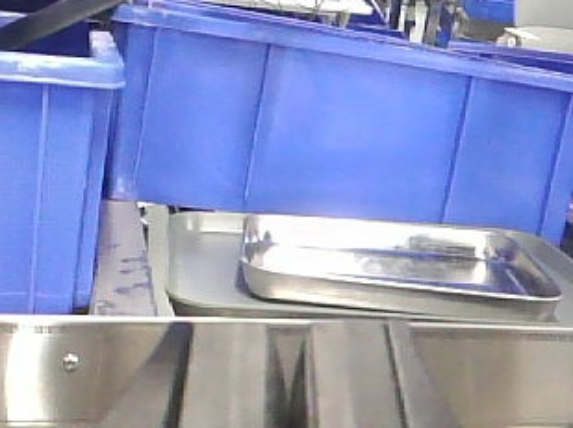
Less than 40 centimetres between the lens and the spot at pixel 529,251? Return a boolean. False
If I'm looking through this camera, how far away is the spot at pixel 119,97? ~77.7 centimetres.
Find the depth of the spot at pixel 299,252. ~75.8 centimetres.
From the spot at pixel 119,97, how far is the spot at pixel 343,165? ~21.6 centimetres.
Give the 3D distance separating the spot at pixel 529,251 and the spot at pixel 210,378. ~76.1 centimetres.
